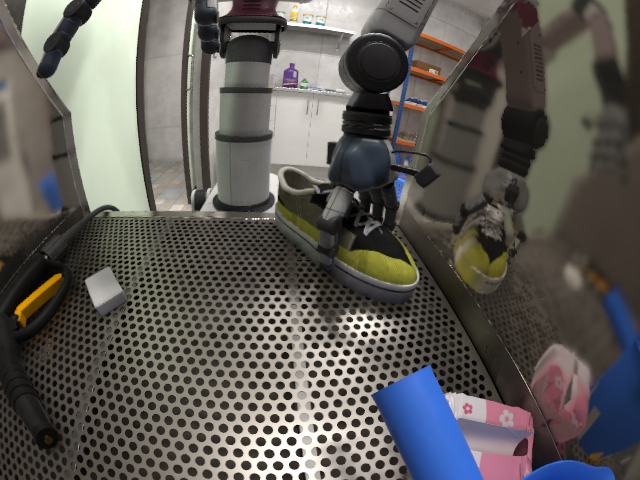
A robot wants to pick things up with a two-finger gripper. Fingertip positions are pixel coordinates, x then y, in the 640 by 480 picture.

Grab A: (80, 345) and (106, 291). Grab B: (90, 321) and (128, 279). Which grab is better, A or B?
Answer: B

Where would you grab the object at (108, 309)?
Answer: [[87, 305], [126, 281]]

